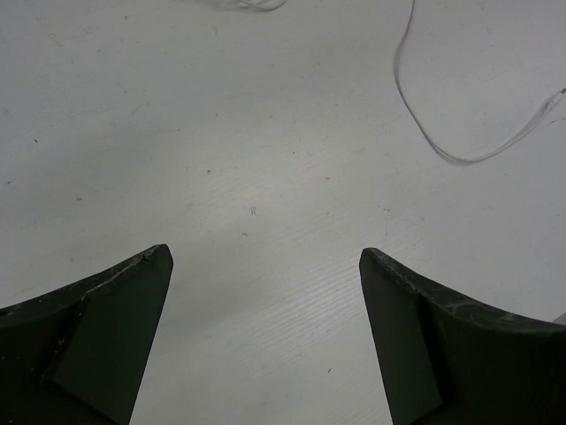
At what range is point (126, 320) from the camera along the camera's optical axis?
10.8 cm

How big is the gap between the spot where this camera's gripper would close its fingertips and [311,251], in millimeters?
129

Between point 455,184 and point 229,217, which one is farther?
point 455,184

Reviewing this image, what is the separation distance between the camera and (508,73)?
0.327 m

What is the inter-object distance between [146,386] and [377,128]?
0.269 meters

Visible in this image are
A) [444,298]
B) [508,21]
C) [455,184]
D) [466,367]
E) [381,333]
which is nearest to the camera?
[466,367]

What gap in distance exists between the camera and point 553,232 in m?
0.315

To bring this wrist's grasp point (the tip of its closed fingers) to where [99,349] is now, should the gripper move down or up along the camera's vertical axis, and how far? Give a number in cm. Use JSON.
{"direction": "down", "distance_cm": 1.9}

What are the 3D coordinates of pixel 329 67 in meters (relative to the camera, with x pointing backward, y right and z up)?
(-0.295, 0.045, 0.126)

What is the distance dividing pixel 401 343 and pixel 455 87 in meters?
0.293

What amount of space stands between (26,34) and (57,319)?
0.274m

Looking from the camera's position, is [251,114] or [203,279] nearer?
[203,279]

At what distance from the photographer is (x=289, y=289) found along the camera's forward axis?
26.7 cm

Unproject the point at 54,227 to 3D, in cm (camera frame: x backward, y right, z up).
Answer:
(-24.3, -15.7, -0.8)

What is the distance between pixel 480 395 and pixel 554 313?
0.324 m

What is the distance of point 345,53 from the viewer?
0.982 ft

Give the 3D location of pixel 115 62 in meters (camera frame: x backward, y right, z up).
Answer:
(-0.264, -0.123, 0.118)

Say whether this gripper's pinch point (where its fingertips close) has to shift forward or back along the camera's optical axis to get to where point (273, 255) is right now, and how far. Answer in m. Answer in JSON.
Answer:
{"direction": "forward", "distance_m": 0.119}

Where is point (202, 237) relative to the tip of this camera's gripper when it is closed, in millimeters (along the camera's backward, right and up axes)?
(-111, -50, 0)

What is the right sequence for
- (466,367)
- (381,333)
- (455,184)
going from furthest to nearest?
(455,184) → (381,333) → (466,367)

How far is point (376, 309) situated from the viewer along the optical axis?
12.8 centimetres

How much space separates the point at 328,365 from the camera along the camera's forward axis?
0.266 m

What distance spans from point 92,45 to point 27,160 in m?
0.099

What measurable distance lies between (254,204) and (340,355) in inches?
5.30

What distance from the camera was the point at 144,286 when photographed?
0.122m

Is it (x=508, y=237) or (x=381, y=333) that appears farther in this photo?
(x=508, y=237)

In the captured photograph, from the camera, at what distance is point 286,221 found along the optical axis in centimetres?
27.3
